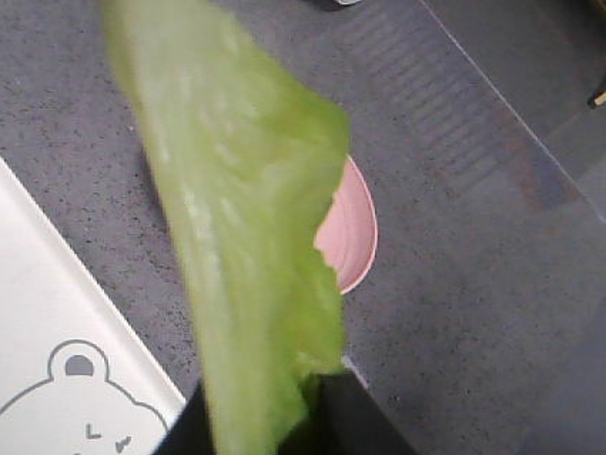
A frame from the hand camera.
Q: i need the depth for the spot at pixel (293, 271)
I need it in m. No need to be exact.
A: Depth: 0.10 m.
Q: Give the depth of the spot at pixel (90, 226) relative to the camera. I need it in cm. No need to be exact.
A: Approximately 46 cm.
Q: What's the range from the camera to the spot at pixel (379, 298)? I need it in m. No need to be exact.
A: I'd estimate 0.59 m.
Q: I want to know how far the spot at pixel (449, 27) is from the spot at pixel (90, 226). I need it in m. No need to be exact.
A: Just about 0.63 m.
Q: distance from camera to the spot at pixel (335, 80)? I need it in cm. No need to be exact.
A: Close to 72 cm.
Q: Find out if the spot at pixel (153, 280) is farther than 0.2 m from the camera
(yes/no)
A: yes
